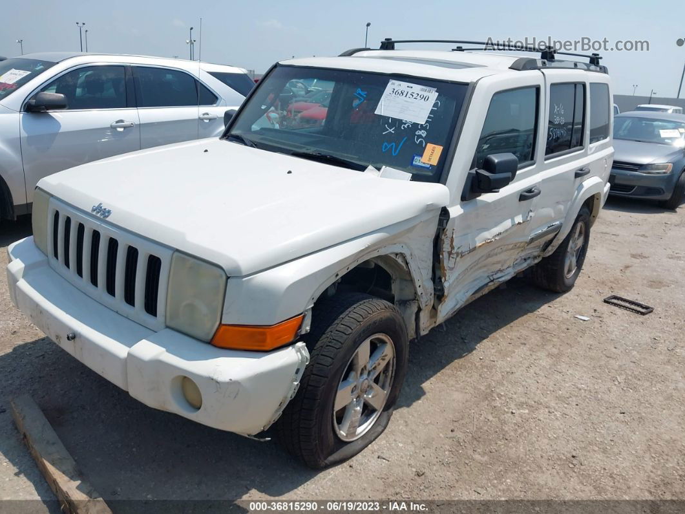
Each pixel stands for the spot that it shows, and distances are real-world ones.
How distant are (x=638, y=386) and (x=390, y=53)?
2983 millimetres

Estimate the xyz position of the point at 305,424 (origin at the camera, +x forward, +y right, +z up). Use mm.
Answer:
(2773, -166, -763)

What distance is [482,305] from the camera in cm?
541

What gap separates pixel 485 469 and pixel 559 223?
2.47m

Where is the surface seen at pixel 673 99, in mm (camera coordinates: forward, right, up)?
(39125, 21245, 10093)

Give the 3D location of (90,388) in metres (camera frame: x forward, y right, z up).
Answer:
(3.52, -1.46, -0.76)

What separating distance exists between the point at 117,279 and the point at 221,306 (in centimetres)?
62

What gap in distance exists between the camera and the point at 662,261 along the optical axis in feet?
23.9

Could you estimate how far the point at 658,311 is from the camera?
5625 mm

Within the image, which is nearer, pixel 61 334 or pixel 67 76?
pixel 61 334

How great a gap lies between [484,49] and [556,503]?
13.2 ft

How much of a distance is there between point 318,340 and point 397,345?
2.04 ft

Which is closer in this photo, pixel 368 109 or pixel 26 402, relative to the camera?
pixel 26 402

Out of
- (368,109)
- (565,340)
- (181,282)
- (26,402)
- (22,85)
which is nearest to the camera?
(181,282)

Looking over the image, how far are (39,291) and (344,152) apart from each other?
1839mm

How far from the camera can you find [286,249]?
2.51 m

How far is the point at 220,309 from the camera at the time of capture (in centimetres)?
243

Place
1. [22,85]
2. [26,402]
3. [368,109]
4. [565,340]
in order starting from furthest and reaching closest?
[22,85]
[565,340]
[368,109]
[26,402]

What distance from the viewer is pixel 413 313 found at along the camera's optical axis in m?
3.48

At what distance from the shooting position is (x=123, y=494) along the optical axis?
2.77 metres

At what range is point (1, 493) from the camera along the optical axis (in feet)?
8.84

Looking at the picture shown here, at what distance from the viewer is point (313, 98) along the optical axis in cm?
413

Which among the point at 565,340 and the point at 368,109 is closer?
the point at 368,109
